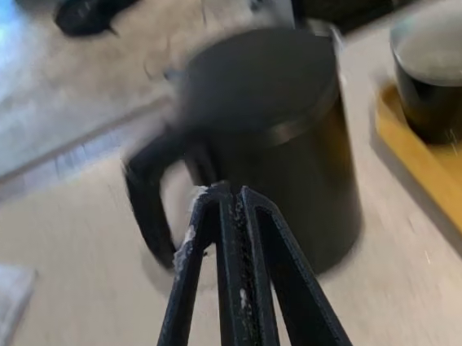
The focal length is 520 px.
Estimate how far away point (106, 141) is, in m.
2.04
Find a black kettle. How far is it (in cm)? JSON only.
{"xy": [255, 135], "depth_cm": 33.9}
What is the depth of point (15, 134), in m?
2.24
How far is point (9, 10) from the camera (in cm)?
289.6
